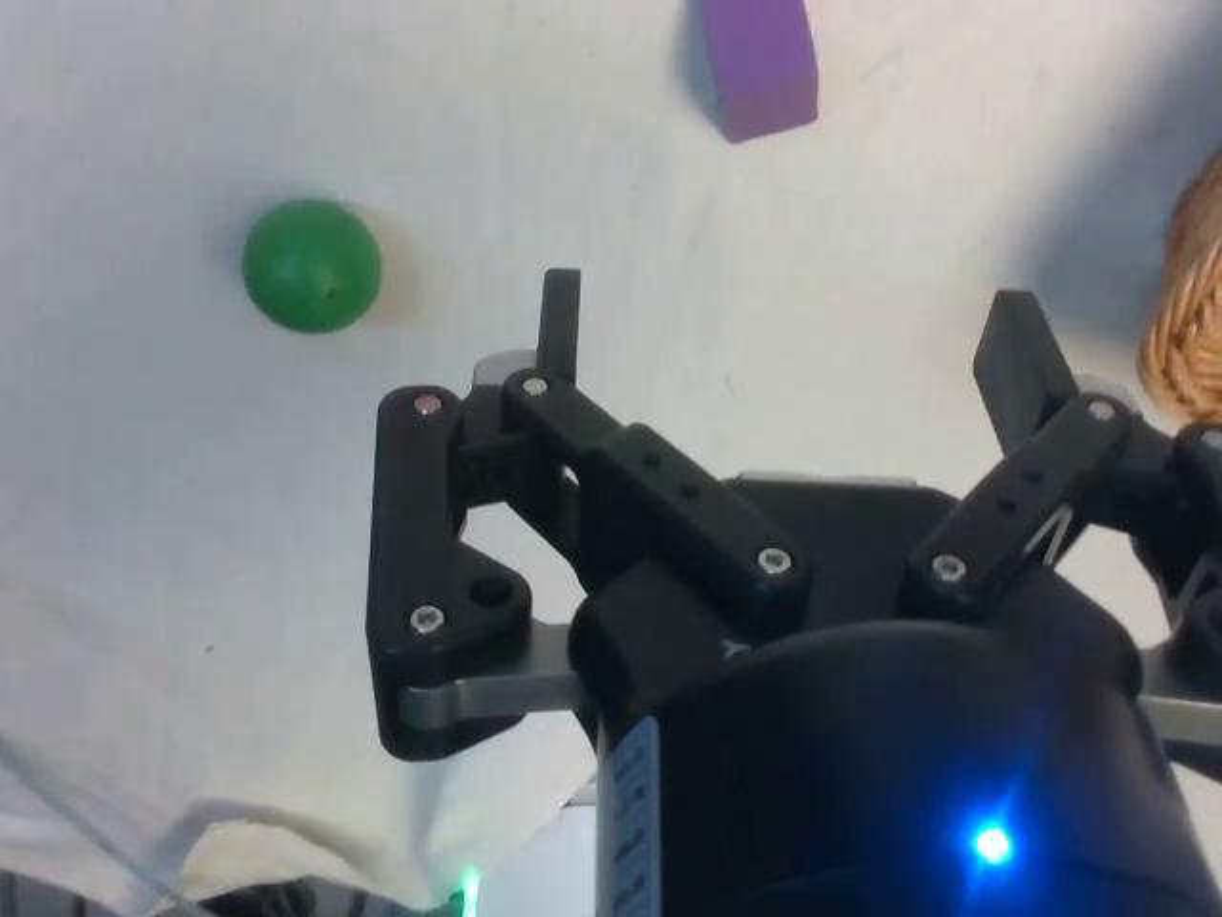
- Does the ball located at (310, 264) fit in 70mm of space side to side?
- Yes
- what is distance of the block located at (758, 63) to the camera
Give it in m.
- ~0.334m
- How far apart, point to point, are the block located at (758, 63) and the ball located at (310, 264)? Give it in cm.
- ~15.0cm
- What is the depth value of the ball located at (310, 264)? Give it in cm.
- ~36.7cm
